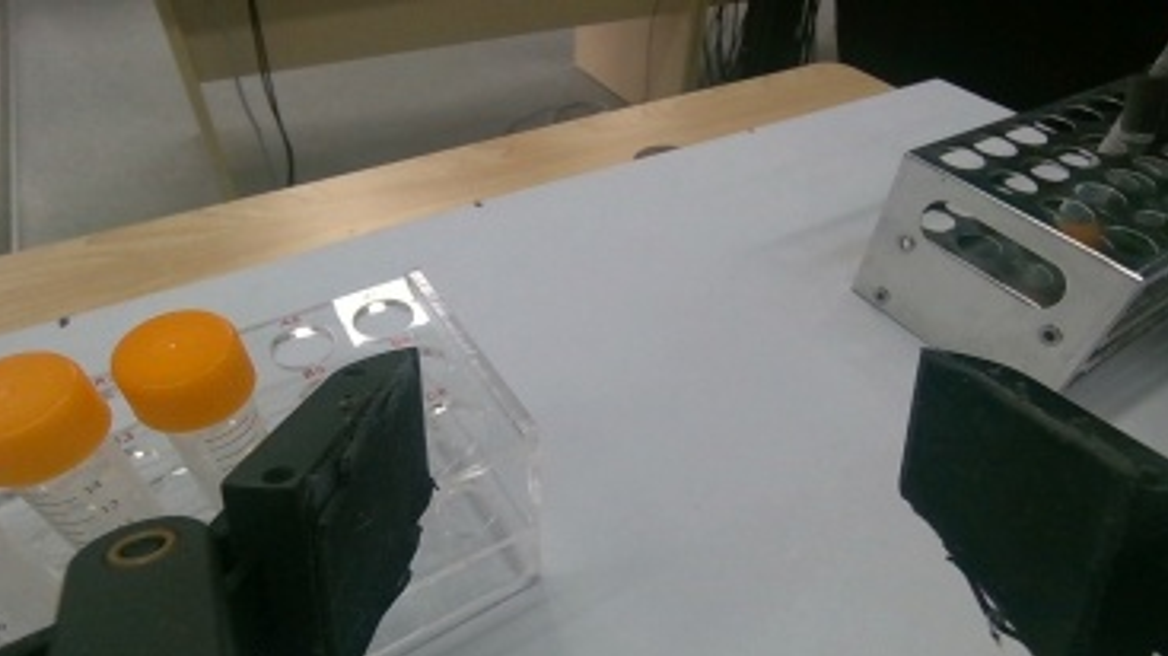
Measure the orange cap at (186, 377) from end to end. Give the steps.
True size ≈ 2.2 cm
Opposite edges: (156, 317), (210, 425)
Size in pixels = √((210 - 156)² + (425 - 317)²) = 121 px
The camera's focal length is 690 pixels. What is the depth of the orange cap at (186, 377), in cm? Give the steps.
Distance = focal length × true size / size in pixels = 690 × 2.2 / 121 = 12.5 cm
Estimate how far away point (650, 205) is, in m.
0.39
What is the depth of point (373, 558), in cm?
7.9
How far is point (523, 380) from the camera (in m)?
0.29
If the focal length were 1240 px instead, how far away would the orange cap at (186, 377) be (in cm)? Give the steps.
Distance = focal length × true size / size in pixels = 1240 × 2.2 / 121 = 22.5 cm
